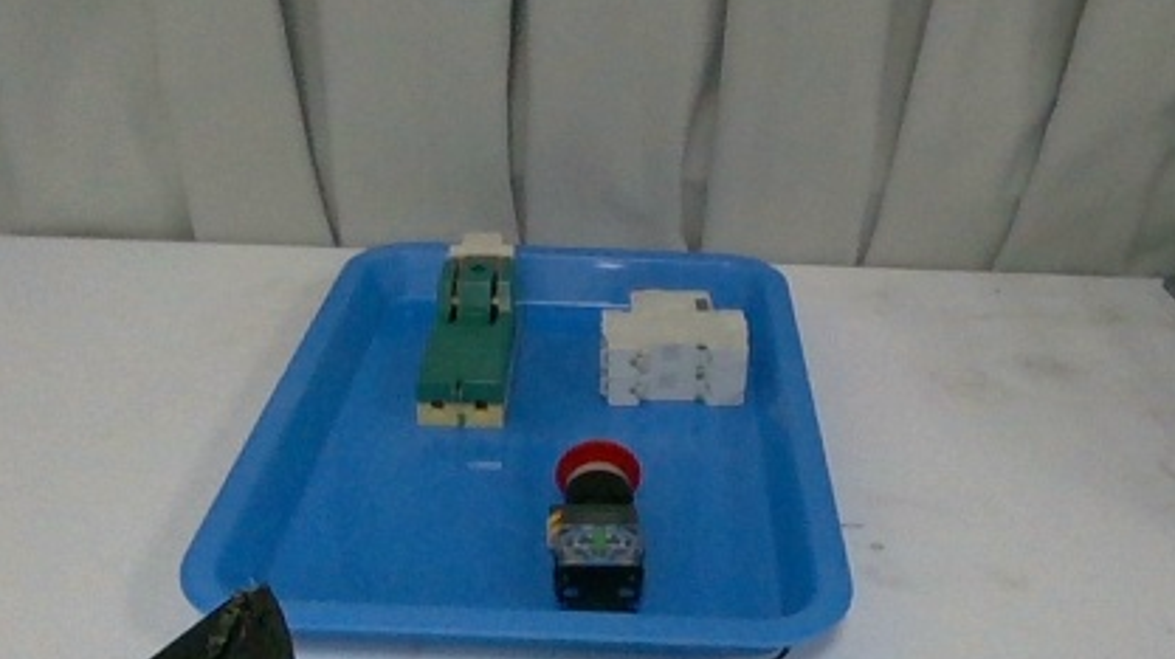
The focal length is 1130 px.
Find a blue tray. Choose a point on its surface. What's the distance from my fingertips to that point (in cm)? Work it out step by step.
Where the fingertips would meet: at (720, 602), depth ≈ 10.2 cm
Blue tray: at (393, 530), depth ≈ 50.5 cm
Forward = object depth - fingertip depth = 50.5 - 10.2 = 40.3 cm
Right of the fingertips ≈ -11.1 cm
Down from the fingertips ≈ 5.3 cm
Straight-line distance = √(forward² + right² + down²) = √(40.3² + (-11.1)² + 5.3²) = 42.1 cm
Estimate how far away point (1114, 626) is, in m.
0.47
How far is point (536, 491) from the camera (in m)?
0.53
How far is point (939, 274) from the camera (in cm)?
74.1
